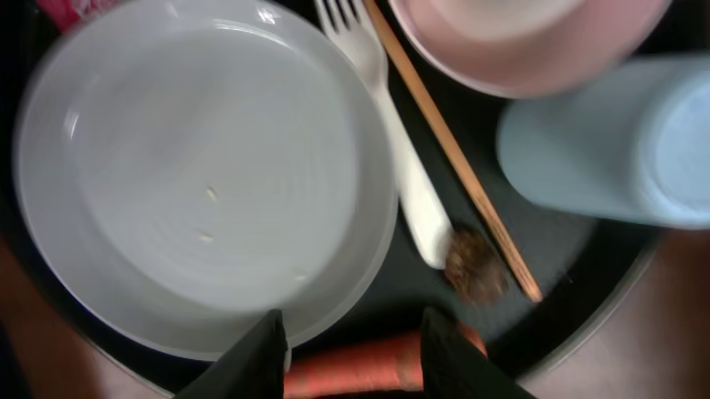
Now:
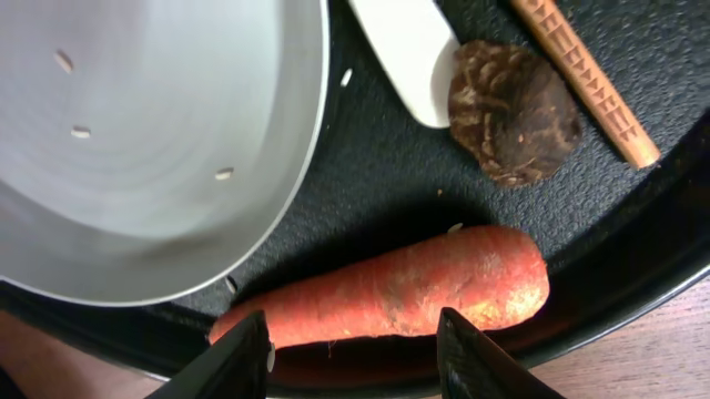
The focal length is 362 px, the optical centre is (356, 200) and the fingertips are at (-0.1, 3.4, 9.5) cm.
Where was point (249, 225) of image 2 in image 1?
[314, 309]
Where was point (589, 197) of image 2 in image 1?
[511, 314]
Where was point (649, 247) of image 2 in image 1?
[538, 345]
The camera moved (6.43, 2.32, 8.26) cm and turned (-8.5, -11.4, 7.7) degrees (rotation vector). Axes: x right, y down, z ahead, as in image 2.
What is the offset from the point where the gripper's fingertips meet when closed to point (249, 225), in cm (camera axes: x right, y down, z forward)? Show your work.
Match in image 1: (314, 309)
Lens distortion: small
Without the rotation = (314, 309) rotated by (8.5, 11.4, -7.7) degrees = (397, 252)
Parallax in x = 397 − 249 = 148 px
Pixels from centre = 397 − 356 = 41 px
Depth = (focal length × move right − pixels from centre × move ahead) ÷ parallax = (362 × 6.43 − 41 × 8.26) ÷ 148 = (2327.66 − 338.66) ÷ 148 = 1989 ÷ 148 = 13.4 cm
Right of the camera = (x − centre x) × depth ÷ focal length = (249 − 356) × 13.4 ÷ 362 = -4.0 cm
Down from the camera = (y − centre y) × depth ÷ focal length = (225 − 200) × 13.4 ÷ 362 = 0.9 cm
From the fingertips = (right, down, depth) − fingertips = (-4.0, 0.9, 13.4) − (-0.1, 3.4, 9.5) = (-3.9, -2.5, 3.9) cm
Would closing now pinch that exact spot? no
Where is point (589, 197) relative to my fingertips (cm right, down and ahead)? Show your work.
Match in image 1: (511, 314)
Lens distortion: small
Without the rotation = (511, 314) rotated by (8.5, 11.4, -7.7) degrees = (610, 239)
Parallax in y = 239 − 197 = 42 px
Pixels from centre = 239 − 200 = 39 px
Depth = (focal length × move down − pixels from centre × move ahead) ÷ parallax = (362 × 2.32 − 39 × 8.26) ÷ 42 = (839.84 − 322.14) ÷ 42 = 517.7 ÷ 42 = 12.3 cm
Right of the camera = (x − centre x) × depth ÷ focal length = (589 − 356) × 12.3 ÷ 362 = 7.9 cm
Down from the camera = (y − centre y) × depth ÷ focal length = (197 − 200) × 12.3 ÷ 362 = -0.1 cm
From the fingertips = (right, down, depth) − fingertips = (7.9, -0.1, 12.3) − (-0.1, 3.4, 9.5) = (8.0, -3.5, 2.8) cm
Would closing now pinch that exact spot? no
